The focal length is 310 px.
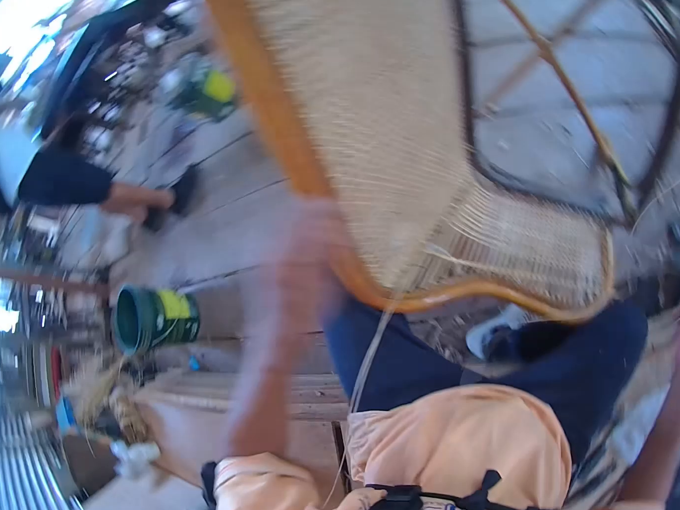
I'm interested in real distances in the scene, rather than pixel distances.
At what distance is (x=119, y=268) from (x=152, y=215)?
0.67m

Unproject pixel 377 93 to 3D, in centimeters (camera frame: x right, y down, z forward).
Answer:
(4.2, -17.8, 29.9)

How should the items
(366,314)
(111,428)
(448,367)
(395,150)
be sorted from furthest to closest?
1. (111,428)
2. (366,314)
3. (448,367)
4. (395,150)

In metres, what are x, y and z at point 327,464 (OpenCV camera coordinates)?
(-0.027, 0.493, 0.595)

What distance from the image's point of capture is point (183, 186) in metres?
1.53

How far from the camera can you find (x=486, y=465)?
0.24m

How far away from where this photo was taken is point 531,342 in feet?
1.76

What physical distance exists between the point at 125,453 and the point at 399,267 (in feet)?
4.21

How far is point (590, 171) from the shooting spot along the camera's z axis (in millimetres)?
695

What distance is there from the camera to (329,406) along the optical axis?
2.314 ft

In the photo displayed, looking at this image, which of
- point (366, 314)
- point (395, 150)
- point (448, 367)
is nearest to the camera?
point (395, 150)

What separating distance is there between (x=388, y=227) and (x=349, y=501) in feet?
1.16

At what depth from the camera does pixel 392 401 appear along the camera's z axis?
429mm

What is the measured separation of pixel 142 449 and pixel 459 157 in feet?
4.74

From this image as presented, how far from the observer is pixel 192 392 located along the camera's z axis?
99.2cm

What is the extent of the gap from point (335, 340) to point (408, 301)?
0.15 meters

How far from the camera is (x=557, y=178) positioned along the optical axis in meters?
0.72

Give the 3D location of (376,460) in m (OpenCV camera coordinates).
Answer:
(0.056, 0.299, 0.369)

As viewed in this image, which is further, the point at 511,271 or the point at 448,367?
the point at 511,271

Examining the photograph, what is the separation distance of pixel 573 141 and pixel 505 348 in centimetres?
69.7

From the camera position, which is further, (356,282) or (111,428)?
(111,428)

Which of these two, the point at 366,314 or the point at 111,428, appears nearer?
the point at 366,314

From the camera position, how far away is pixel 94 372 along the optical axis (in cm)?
112.5
